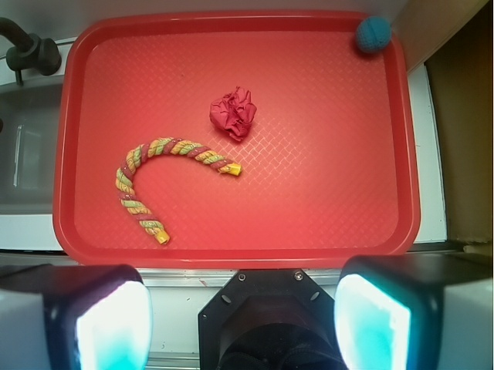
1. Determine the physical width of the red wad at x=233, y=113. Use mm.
about 43 mm
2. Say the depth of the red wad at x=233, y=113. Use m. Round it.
about 0.27 m
